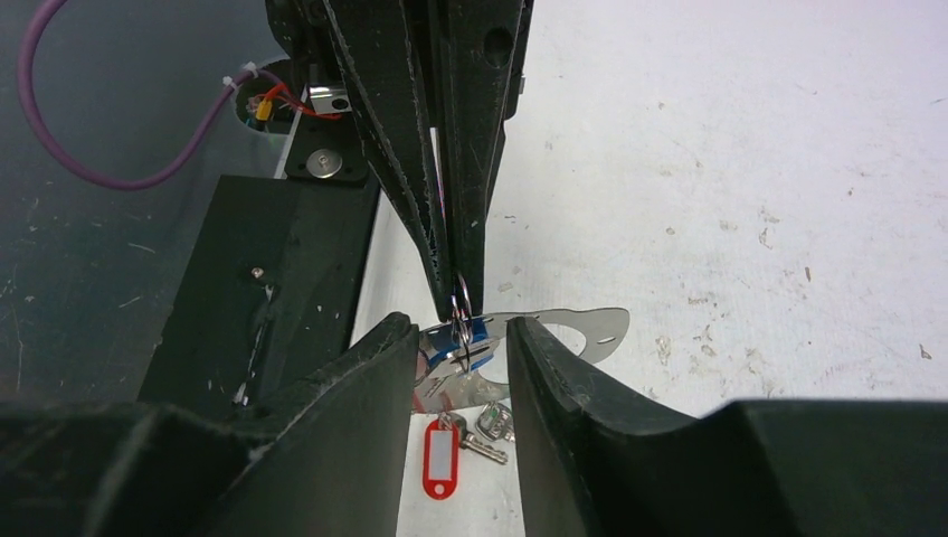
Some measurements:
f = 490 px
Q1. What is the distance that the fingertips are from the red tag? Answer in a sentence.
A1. The red tag sits 7.9 in from the gripper's fingertips.

